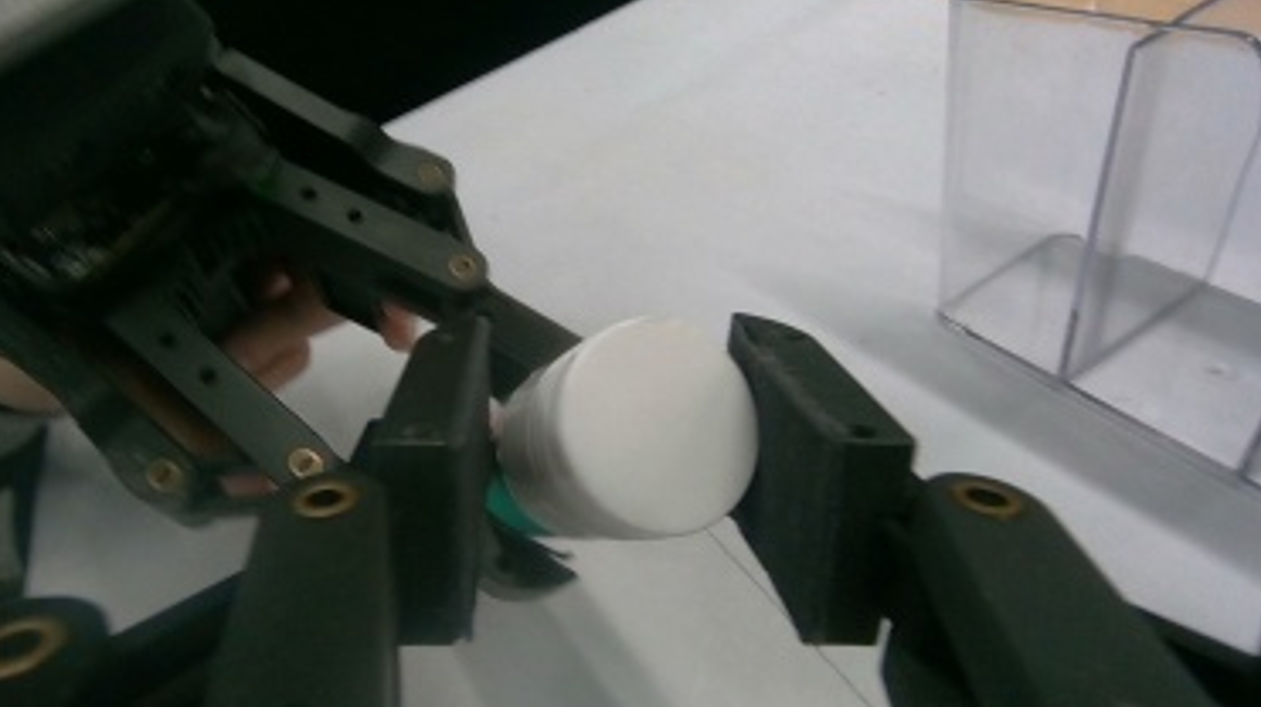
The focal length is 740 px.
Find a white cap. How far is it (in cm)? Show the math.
Pixel: (640, 426)
Opposite edges: (623, 321), (623, 538)
Size in the image = 538 − 321 = 217 px
Physical size ≈ 2.5 cm
Depth = focal length × physical size / size in the image = 740 × 2.5 / 217 = 8.5 cm
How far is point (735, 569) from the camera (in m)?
0.191
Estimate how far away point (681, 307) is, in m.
0.274
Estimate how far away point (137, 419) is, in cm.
12.7
